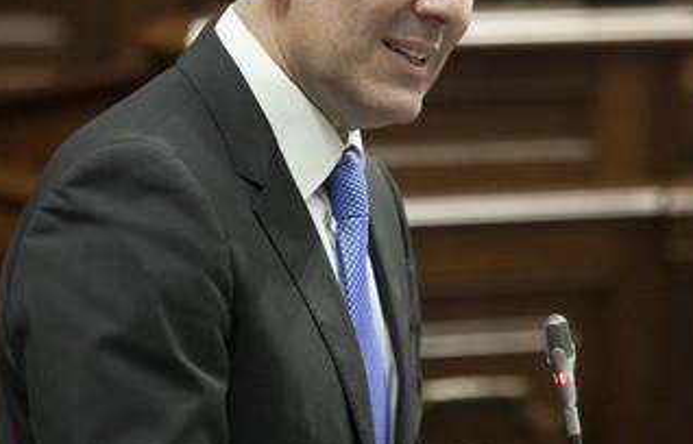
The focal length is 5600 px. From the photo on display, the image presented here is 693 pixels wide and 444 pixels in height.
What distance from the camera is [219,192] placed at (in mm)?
5210

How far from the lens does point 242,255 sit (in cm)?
517

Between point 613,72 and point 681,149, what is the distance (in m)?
0.20

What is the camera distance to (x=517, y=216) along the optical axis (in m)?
9.50

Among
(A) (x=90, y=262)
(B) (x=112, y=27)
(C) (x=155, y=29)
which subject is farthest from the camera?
(B) (x=112, y=27)

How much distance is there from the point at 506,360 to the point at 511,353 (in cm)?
2

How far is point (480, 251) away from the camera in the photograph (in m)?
9.47

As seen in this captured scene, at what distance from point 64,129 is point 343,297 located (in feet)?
12.4

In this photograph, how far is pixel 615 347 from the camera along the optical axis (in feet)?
31.8

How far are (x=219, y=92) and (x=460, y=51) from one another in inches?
160

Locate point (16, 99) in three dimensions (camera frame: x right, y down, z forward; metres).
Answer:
(-0.54, -0.20, 9.14)

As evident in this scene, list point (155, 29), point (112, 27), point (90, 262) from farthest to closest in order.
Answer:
point (112, 27)
point (155, 29)
point (90, 262)

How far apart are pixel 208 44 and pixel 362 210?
252 mm

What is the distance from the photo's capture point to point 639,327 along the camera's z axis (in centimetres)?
971

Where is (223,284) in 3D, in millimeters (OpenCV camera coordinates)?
(-112, 57, 5109)

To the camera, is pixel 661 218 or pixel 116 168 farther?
pixel 661 218

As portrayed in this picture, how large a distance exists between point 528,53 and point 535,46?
2cm

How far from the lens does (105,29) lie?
12.6 m

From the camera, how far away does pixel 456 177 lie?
31.4 ft

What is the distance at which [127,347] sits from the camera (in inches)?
194

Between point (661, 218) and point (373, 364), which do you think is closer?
point (373, 364)

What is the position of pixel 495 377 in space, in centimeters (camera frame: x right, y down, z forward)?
(25, 26, 947)
